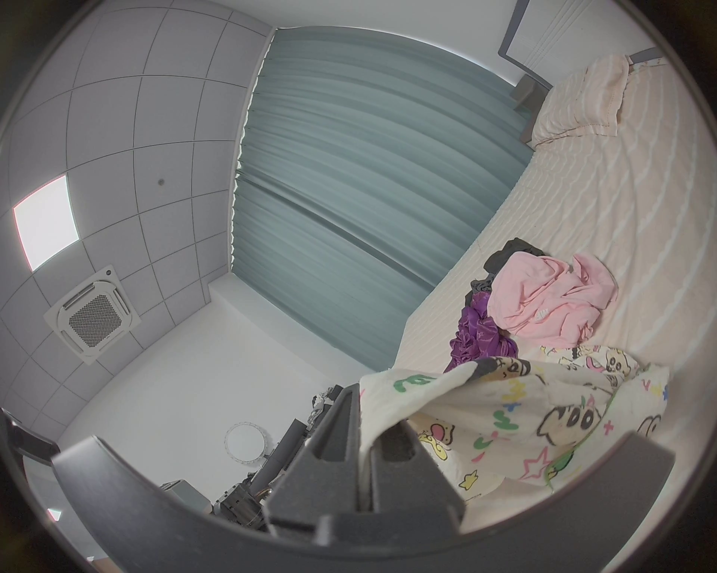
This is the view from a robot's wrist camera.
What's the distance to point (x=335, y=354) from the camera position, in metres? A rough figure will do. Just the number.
2.58

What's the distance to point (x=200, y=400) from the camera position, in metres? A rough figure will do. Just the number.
1.74

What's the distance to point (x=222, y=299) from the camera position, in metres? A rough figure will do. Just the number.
2.47

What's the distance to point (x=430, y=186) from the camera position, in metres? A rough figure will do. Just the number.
1.29

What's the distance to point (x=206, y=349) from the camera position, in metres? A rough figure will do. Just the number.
2.20

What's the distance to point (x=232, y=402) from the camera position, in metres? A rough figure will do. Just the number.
1.91

